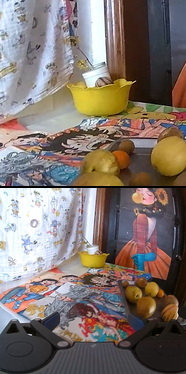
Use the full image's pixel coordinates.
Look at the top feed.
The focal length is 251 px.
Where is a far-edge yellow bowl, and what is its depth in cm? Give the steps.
Position in the image: (100, 100)
Edge pixels: (73, 100), (128, 96)
Apparent size = sqrt((128 - 73)**2 + (100 - 96)**2) = 55 px
Actual size ~ 17.0 cm
Distance = focal length * actual size / apparent size = 251 * 17.0 / 55 = 77.6 cm
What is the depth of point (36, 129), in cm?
65.9
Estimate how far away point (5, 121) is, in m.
0.629
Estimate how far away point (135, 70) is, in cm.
95.5
